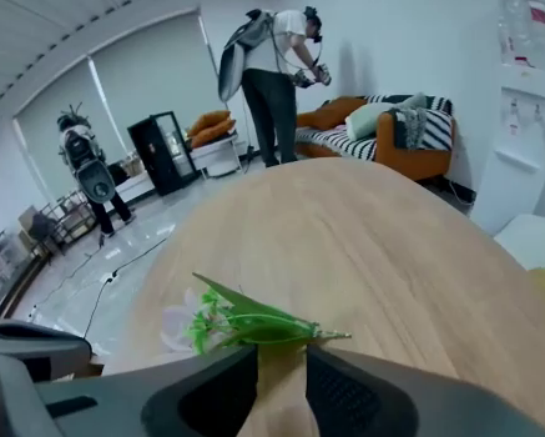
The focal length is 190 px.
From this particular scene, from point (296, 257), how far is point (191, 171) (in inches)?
113.23

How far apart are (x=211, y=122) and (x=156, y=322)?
2.34m

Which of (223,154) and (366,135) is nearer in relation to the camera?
(366,135)

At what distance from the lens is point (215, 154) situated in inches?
99.64

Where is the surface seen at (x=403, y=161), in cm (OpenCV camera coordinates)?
(68.1, -32.5, 87.9)

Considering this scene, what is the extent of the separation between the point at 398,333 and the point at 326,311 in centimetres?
6.3

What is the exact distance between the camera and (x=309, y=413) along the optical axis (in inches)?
3.13

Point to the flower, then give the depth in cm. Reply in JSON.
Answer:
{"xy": [245, 324], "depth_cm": 12.1}

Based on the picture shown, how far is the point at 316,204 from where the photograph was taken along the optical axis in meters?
0.32

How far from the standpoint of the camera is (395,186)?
1.038ft

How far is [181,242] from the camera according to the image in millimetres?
313

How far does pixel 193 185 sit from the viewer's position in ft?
8.11

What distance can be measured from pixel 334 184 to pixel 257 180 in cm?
20.7

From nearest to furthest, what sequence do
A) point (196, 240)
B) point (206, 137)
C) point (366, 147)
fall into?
point (196, 240)
point (366, 147)
point (206, 137)

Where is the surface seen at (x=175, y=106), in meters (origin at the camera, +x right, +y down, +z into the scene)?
(-1.397, -1.663, 2.490)

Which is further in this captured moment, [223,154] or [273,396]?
[223,154]

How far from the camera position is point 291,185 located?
1.359 feet

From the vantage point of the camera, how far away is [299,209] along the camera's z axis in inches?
12.32
